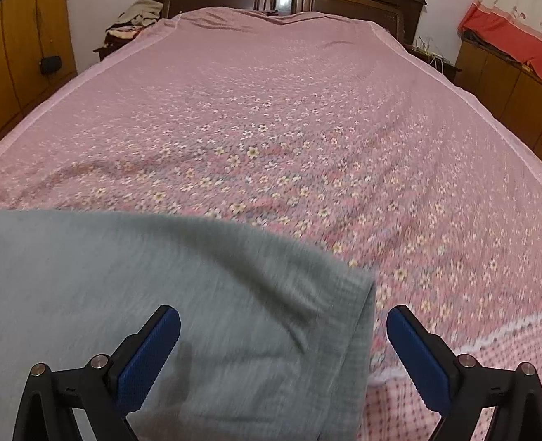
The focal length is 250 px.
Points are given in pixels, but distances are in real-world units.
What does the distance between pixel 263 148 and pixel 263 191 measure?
60mm

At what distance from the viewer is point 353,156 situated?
248 mm

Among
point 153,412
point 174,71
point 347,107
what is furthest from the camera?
point 174,71

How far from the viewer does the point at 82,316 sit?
5.19 inches

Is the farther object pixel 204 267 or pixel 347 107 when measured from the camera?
pixel 347 107

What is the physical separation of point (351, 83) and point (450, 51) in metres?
2.022

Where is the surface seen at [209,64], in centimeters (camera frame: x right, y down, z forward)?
(-14.7, -36.4, 49.8)

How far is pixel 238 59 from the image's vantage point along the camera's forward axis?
520 mm

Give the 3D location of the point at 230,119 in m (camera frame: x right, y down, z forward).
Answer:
(-0.051, -0.125, 0.294)

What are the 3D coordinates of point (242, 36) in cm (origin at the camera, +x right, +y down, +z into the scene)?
(-12.2, -74.2, 81.9)

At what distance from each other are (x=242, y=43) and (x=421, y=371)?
2.960 feet

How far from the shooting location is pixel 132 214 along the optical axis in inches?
7.20

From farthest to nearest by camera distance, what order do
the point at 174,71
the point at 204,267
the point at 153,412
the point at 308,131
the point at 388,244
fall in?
the point at 174,71 > the point at 308,131 > the point at 388,244 > the point at 204,267 > the point at 153,412

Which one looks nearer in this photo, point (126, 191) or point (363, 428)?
point (363, 428)

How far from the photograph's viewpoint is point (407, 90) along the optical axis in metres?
0.445

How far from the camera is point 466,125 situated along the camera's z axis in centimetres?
36.8

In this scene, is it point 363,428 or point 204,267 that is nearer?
point 363,428

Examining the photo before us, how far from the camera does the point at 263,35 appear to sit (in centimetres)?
82.4

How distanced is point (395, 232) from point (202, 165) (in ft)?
0.602

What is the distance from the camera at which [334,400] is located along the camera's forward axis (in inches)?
4.06

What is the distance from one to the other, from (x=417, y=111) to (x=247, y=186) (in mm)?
346

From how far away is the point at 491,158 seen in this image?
0.300 meters

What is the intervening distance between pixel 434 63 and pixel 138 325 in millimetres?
2069
